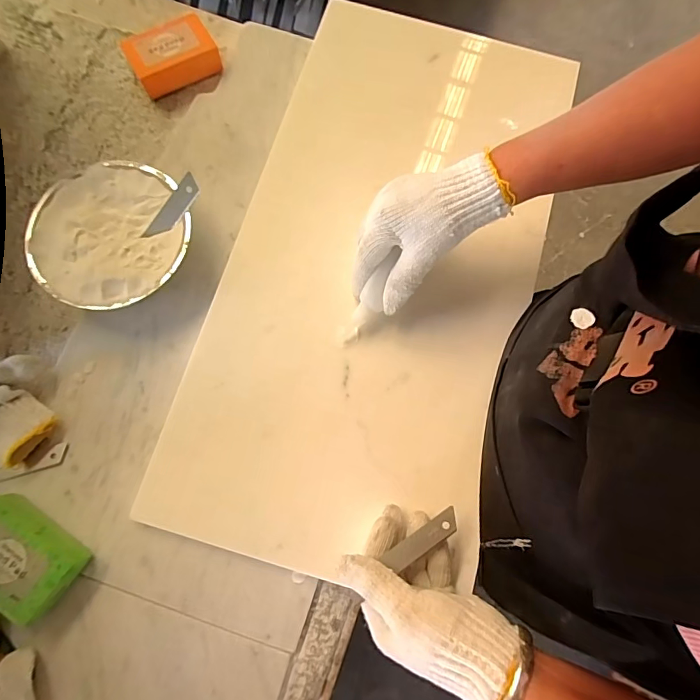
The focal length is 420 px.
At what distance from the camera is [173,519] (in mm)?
371

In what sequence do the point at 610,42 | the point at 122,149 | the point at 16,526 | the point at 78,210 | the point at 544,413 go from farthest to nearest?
the point at 610,42, the point at 122,149, the point at 78,210, the point at 16,526, the point at 544,413

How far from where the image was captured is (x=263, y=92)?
485 millimetres

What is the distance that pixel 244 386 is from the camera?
0.398 meters

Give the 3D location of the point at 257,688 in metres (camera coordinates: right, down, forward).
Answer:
(-0.077, 0.283, 0.353)

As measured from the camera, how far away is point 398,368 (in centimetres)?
40.3

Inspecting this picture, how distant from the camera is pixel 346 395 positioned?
40.0cm

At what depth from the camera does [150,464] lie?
384mm

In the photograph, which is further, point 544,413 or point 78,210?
point 78,210

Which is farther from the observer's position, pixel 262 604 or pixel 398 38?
pixel 398 38

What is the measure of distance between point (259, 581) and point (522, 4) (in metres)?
2.133

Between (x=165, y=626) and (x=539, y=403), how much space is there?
0.356 metres

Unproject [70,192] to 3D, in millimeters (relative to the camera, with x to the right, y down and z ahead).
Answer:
(-270, -152, 408)

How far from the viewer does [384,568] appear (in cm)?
31.5

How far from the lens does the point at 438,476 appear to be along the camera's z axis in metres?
0.384

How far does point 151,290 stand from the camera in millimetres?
382

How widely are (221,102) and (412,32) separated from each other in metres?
0.235

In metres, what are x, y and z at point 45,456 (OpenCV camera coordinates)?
(-0.279, 0.098, 0.387)

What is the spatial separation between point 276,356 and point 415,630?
0.247 metres

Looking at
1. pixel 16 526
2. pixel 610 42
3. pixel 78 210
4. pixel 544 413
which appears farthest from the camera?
pixel 610 42

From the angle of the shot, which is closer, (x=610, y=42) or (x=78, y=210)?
(x=78, y=210)

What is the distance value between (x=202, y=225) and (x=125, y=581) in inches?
13.47

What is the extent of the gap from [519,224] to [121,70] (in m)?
0.491
